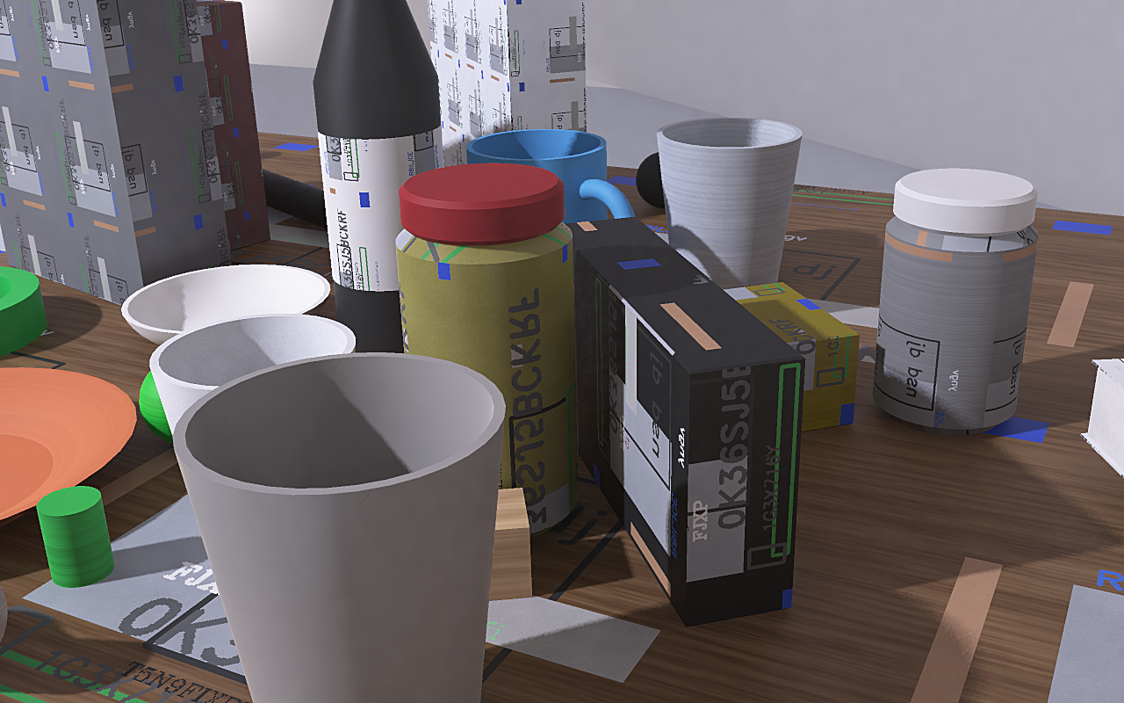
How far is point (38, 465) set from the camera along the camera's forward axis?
1.667ft

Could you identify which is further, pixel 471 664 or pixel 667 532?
pixel 667 532

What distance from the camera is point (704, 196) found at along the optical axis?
0.61 m

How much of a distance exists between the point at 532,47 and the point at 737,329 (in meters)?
0.42

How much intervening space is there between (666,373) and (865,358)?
249mm

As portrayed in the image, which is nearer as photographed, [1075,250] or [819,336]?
[819,336]

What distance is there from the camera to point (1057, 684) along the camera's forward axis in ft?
1.20

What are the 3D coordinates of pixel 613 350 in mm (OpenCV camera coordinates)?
(19, 0, 440)

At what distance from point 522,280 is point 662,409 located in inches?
2.53

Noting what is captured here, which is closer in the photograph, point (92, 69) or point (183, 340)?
point (183, 340)

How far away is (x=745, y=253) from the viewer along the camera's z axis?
24.69 inches

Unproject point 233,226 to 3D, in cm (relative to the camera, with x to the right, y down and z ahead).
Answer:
(-21.5, -8.2, 79.0)

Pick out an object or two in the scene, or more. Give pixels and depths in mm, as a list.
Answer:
- box [687, 422]: 370 mm
- bowl [222, 298]: 680 mm

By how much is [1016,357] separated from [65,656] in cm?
38.5

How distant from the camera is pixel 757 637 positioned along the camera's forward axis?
1.284ft

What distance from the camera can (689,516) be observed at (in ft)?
1.25

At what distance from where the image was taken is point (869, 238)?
0.79 m

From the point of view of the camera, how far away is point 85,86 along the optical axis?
2.133 ft
